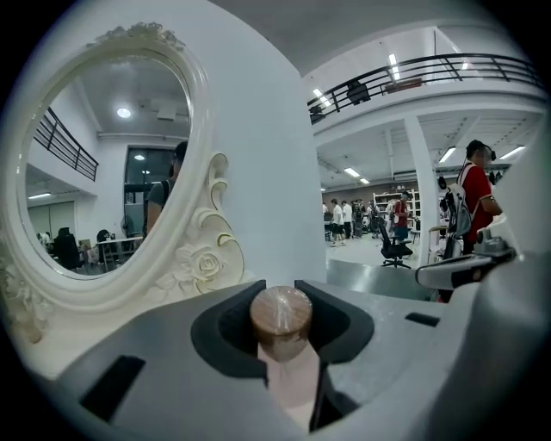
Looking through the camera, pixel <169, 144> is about 19.6cm away.
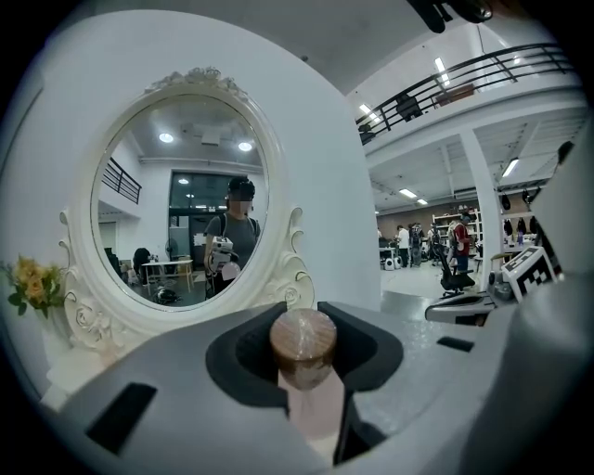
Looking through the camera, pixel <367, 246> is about 60.6cm away.
